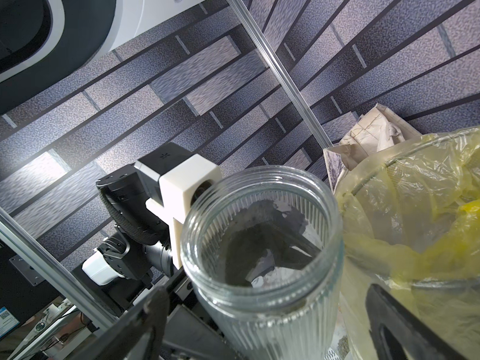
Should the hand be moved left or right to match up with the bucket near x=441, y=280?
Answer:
right
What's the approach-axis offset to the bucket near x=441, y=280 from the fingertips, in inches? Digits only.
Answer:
1.9
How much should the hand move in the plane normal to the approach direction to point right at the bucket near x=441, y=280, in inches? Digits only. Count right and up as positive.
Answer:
[5.4, -1.9]
